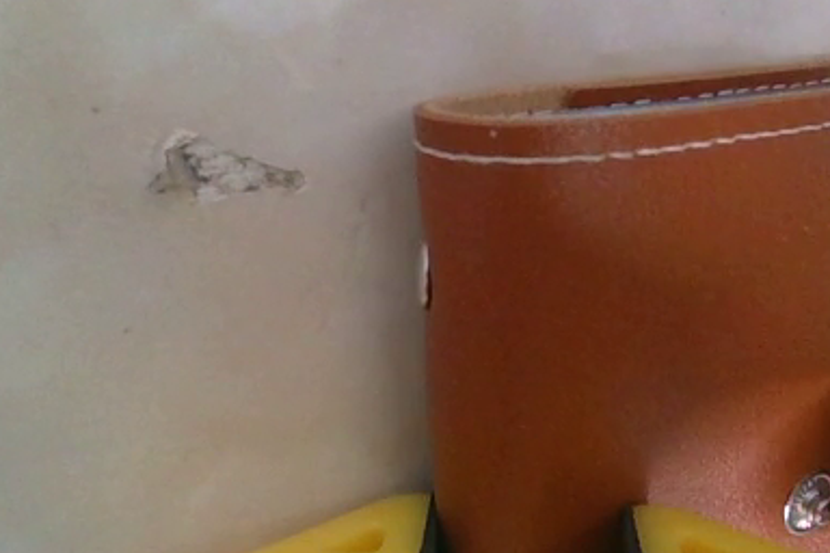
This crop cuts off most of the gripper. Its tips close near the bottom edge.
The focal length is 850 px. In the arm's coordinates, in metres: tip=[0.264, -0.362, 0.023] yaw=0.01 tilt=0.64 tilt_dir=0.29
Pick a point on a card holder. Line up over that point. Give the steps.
Card holder: at (705, 357)
Spot straight below the gripper: (535, 544)
Offset right in the image ≈ 0.014 m
Offset up in the image ≈ 0.023 m
Image right, in the arm's axes = (cos(yaw), sin(yaw)) = (cos(0.01), sin(0.01)) = (1.000, 0.010)
Image up, in the arm's axes = (-sin(yaw), cos(yaw)) = (-0.010, 1.000)
Move = offset right × image right + offset up × image up = 0.014 × (1.000, 0.010) + 0.023 × (-0.010, 1.000) = (0.014, 0.023) m
Target = tip + move = (0.264, -0.362) + (0.014, 0.023) = (0.278, -0.339) m
Distance to move = √(0.014² + 0.023²) = 0.027 m
Lined up already (within 0.02 m)? 0.027 ≥ 0.02, so no
